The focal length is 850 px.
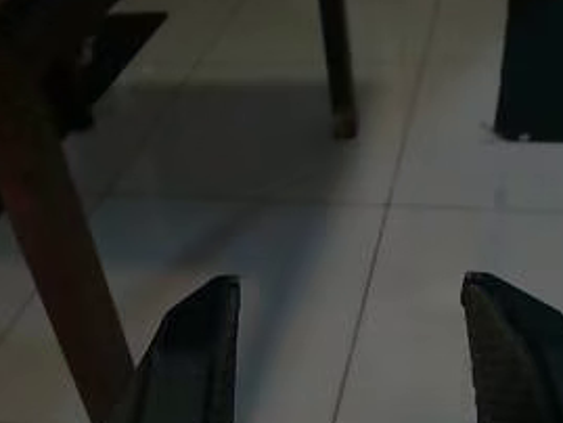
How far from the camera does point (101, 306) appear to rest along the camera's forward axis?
0.706 metres

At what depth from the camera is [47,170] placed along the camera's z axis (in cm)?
61.8

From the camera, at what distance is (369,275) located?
4.233ft

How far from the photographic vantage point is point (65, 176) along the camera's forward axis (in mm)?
635

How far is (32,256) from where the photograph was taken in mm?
659
